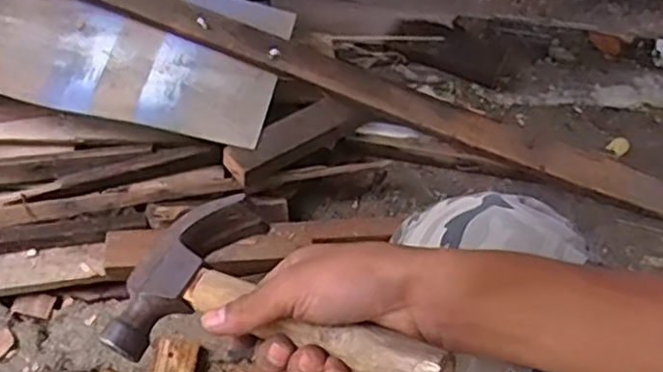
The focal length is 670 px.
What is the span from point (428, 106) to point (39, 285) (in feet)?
2.032

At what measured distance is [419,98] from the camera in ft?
3.317

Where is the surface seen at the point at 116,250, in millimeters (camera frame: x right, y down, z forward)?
(-294, 89, 897)

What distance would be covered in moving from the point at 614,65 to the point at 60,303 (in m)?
1.018

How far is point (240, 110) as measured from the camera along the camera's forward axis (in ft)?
3.274

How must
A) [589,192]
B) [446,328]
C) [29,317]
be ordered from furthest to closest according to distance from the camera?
[589,192], [29,317], [446,328]

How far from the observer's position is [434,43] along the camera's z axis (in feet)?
3.839

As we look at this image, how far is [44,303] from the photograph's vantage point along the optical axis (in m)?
0.935

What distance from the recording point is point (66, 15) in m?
1.031

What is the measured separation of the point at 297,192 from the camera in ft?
3.438

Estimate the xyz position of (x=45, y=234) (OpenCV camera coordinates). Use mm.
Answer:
(-410, 71, 937)

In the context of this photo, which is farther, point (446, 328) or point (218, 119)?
point (218, 119)

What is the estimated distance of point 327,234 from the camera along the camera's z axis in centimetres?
93.6

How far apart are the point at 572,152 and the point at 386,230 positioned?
0.314 metres

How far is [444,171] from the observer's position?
1.070 meters

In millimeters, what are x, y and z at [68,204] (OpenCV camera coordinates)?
(-379, 29, 950)

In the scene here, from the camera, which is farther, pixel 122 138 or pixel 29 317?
pixel 122 138

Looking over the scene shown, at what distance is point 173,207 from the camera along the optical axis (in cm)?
93.6

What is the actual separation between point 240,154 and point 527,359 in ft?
2.182

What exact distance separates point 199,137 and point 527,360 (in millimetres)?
682

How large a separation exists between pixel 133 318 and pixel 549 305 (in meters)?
0.249

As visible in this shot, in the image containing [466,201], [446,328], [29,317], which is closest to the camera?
[446,328]

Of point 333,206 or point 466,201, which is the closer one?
point 466,201
